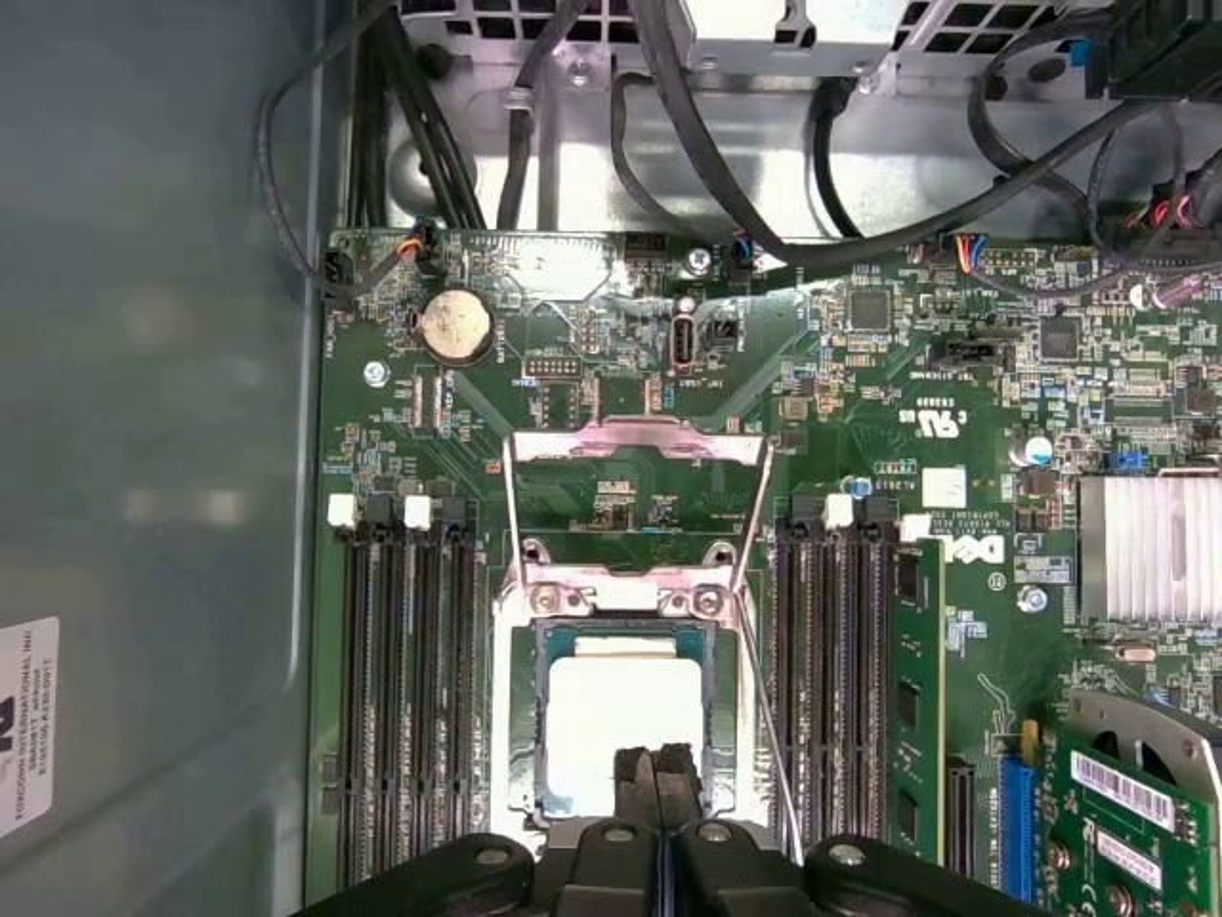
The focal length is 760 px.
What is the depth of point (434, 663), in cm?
21.7
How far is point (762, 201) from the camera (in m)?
0.24
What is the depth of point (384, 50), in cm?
23.2
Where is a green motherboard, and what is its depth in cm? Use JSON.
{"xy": [948, 428], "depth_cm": 22.7}
